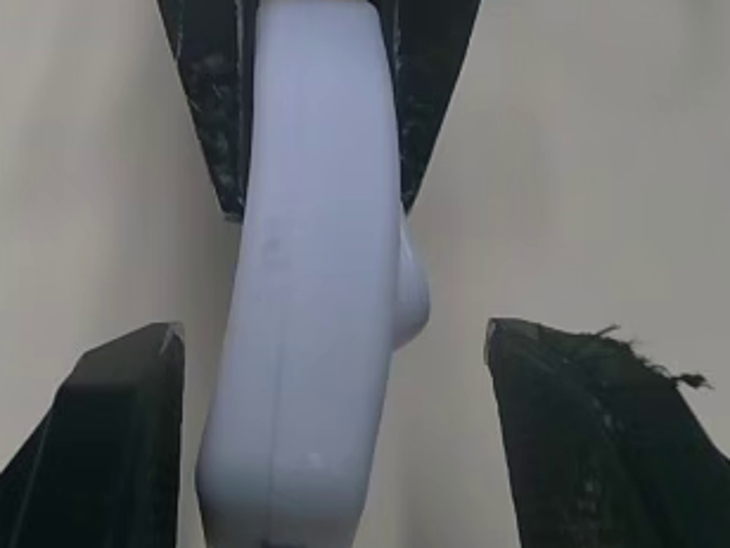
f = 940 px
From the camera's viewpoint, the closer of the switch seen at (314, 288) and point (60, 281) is the switch seen at (314, 288).
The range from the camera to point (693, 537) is 67 mm.
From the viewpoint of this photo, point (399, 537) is 147 mm away.
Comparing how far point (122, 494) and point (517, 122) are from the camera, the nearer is point (122, 494).
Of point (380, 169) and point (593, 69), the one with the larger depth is point (593, 69).
